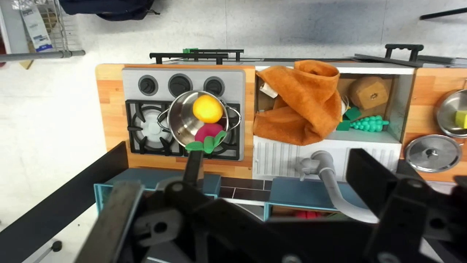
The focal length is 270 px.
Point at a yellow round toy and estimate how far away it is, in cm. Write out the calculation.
Location: (208, 109)
Edge pixels: (194, 102), (221, 117)
Size in the image = √((221 - 194)² + (117 - 102)²) = 31 px
Physical size ≈ 6.2 cm
Distance from the camera = focal length × physical size / size in the image = 270 × 6.2 / 31 = 54.0 cm
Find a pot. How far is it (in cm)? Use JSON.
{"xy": [182, 118], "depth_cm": 58.6}
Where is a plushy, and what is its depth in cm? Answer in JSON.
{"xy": [208, 132], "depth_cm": 54.9}
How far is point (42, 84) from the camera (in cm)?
141.9
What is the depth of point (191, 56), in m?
0.69
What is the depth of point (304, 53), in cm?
111.1
